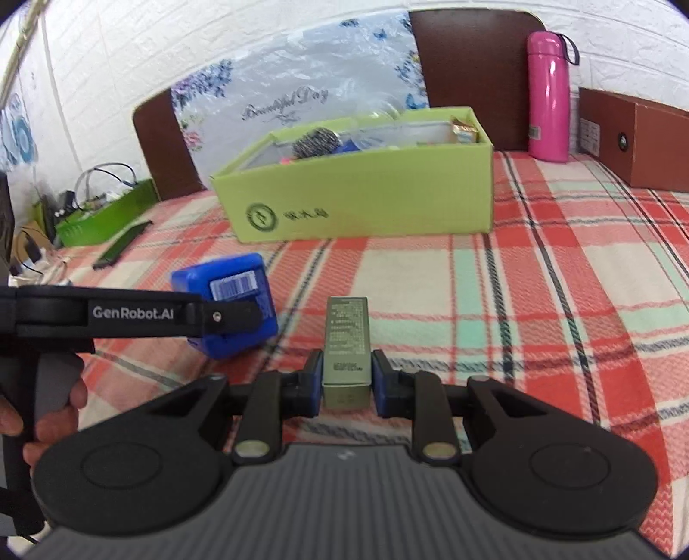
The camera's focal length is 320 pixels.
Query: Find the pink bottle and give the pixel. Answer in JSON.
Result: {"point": [549, 91]}
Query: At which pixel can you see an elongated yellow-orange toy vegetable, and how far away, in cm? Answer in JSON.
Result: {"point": null, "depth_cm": null}
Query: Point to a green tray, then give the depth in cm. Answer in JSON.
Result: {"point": [108, 211], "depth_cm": 56.7}
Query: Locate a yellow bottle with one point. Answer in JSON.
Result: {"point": null}
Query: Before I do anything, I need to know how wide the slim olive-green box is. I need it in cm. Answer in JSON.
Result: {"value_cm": 2.0}
